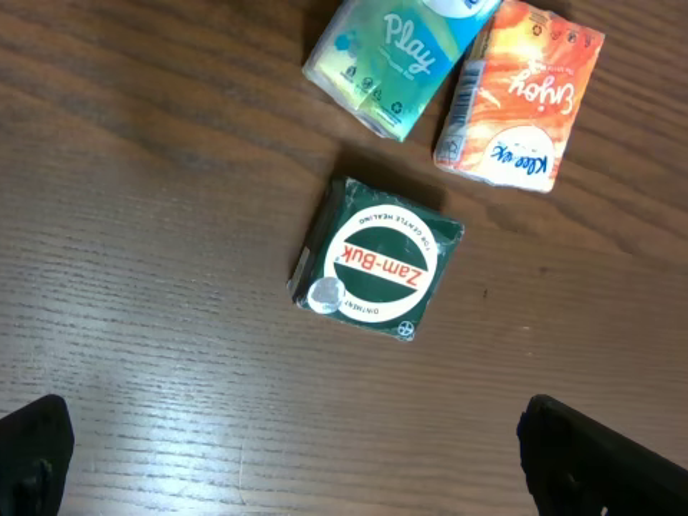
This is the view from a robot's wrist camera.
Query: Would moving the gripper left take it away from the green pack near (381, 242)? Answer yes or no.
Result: Yes
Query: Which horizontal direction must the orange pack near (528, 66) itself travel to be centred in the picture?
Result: Left
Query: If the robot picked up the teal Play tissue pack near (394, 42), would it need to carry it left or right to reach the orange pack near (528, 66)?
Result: Right
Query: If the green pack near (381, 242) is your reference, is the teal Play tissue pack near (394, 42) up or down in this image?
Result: Up
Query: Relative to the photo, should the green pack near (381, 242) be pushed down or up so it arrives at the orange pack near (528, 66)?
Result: Up
